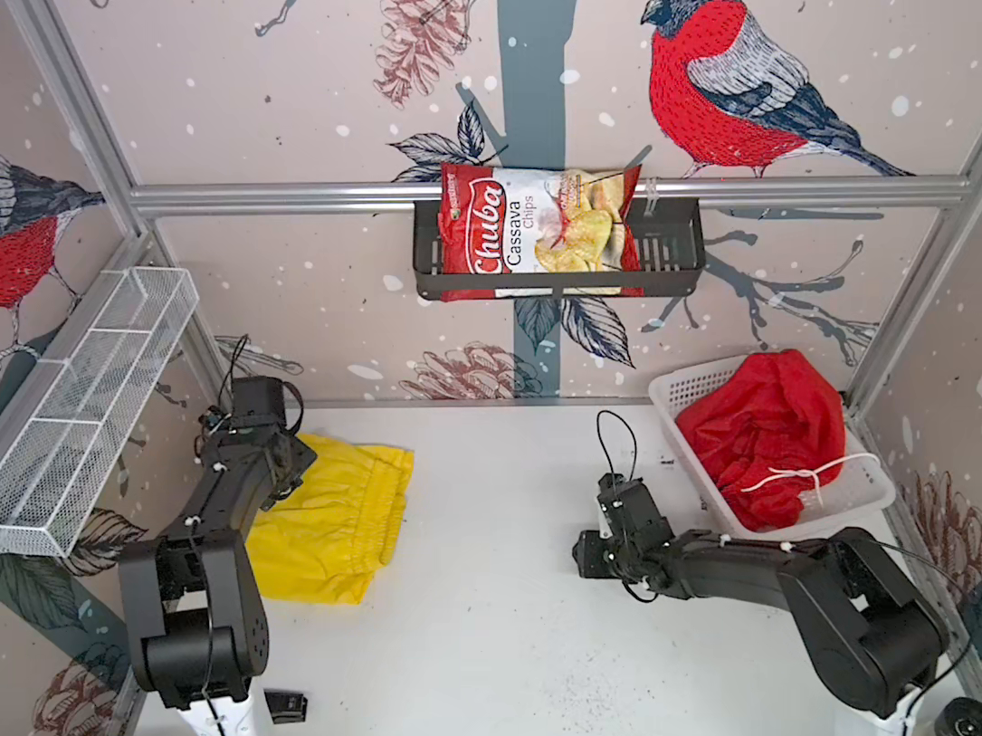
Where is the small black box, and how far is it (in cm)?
(290, 706), 84.3 cm
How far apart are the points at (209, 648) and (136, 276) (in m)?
0.65
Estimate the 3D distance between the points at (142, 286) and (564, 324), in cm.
67.0
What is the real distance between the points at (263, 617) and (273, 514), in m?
0.46
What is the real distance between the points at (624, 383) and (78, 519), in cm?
91.9
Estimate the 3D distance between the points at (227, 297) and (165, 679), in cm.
76.1
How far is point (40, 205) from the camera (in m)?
0.82
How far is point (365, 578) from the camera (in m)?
0.99
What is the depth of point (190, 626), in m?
0.53
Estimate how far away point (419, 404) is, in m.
1.29
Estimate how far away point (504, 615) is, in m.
0.96
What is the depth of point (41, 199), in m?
0.82
